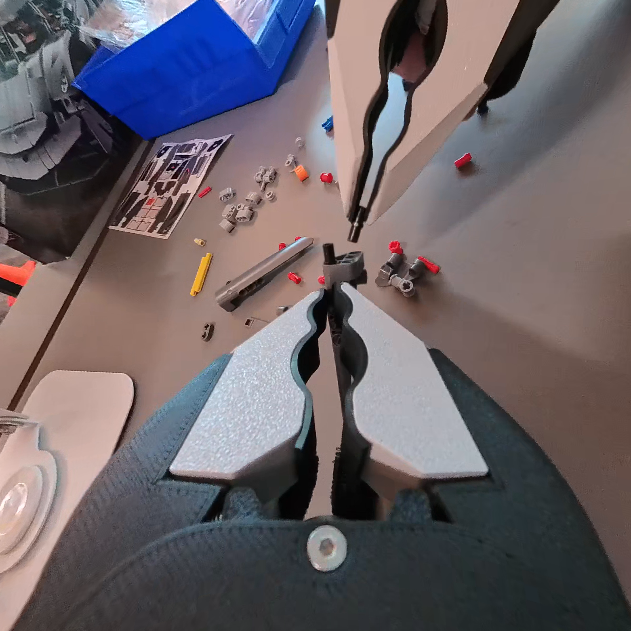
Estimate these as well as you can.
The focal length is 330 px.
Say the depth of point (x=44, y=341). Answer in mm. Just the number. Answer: 401
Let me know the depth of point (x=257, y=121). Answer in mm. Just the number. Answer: 385
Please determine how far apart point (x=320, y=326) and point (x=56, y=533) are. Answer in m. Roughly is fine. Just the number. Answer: 0.27
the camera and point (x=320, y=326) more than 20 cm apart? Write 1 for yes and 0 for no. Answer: 0
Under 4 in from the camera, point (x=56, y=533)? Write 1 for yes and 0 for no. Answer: 0
